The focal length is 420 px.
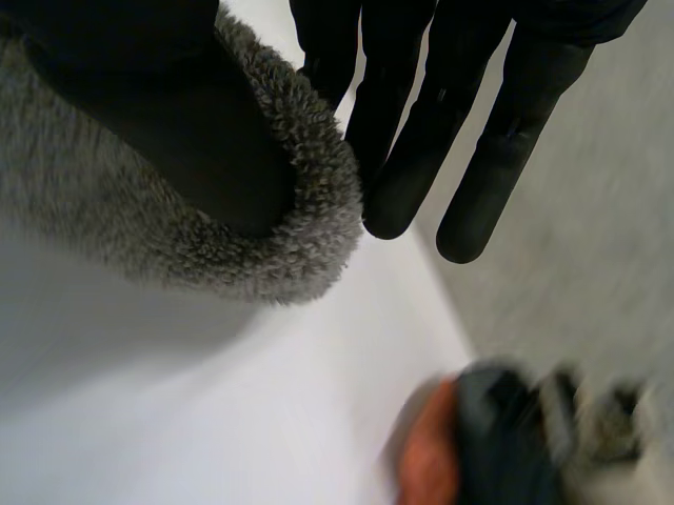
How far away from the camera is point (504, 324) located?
62.3cm

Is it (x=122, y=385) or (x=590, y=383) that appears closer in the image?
(x=122, y=385)

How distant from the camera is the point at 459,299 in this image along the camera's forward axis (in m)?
0.65

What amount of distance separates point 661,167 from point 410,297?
359 mm

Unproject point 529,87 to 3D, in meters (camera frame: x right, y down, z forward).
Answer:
(0.052, -0.043, 0.109)

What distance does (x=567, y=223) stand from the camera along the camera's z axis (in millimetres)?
566

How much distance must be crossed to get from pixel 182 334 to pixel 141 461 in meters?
0.06

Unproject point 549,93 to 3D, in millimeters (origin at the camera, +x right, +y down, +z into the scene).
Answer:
(57, -41, 108)

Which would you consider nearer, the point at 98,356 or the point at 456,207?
the point at 456,207

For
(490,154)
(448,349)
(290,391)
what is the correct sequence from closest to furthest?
(490,154)
(290,391)
(448,349)

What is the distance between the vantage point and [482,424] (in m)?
0.30

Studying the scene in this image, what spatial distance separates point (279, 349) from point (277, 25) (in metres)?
0.39

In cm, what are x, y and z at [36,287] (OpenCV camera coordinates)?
(-11.0, 1.4, 15.2)

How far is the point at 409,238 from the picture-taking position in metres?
0.58

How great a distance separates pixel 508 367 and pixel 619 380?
11.42 inches

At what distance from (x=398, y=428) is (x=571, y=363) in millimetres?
392

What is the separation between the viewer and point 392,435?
31.8 cm

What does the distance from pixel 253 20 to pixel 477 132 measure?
0.34 metres

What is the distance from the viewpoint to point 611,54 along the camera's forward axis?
51.5 cm

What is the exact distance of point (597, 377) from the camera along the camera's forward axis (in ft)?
1.91

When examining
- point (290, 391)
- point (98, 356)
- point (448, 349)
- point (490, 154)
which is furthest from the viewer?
point (448, 349)

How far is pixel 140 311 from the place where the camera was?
0.602ft
